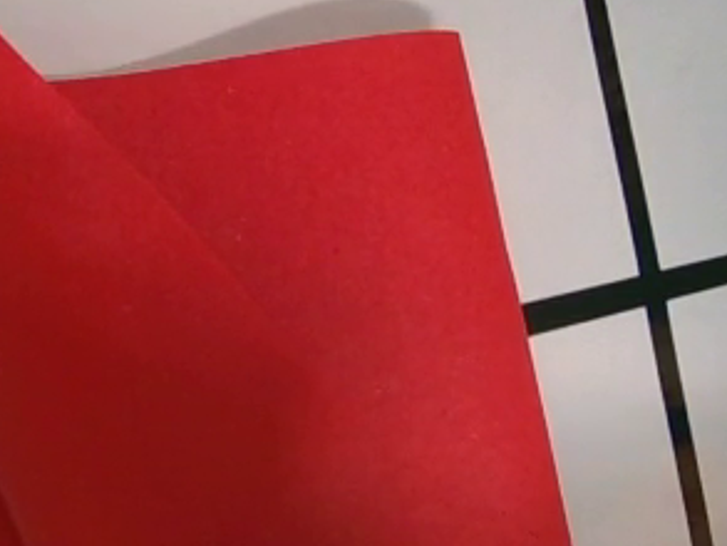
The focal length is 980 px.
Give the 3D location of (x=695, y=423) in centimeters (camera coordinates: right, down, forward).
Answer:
(4.3, 2.0, 13.4)

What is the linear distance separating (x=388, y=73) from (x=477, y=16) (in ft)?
0.063

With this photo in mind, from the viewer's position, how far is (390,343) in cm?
10.4

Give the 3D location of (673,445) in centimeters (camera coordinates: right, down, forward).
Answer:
(4.0, 2.2, 13.1)

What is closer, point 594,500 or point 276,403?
point 276,403

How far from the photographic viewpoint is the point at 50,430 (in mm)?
83

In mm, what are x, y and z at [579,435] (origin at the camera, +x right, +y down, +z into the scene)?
(26, 20, 123)

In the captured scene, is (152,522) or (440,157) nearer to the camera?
(152,522)

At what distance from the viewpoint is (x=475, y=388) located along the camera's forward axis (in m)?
0.110

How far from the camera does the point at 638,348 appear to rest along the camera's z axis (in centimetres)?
13.0

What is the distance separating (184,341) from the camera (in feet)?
0.295

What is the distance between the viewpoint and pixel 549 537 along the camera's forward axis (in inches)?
4.46

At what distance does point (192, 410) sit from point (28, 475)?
0.016 m

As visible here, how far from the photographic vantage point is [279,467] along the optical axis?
95 millimetres

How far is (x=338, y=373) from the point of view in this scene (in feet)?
0.330

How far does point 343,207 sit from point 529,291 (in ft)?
0.097

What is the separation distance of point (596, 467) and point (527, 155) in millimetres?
39

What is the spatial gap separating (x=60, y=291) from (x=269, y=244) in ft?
0.076

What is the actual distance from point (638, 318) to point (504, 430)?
0.098 ft

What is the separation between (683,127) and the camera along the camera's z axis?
0.139 meters

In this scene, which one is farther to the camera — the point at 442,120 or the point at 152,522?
the point at 442,120
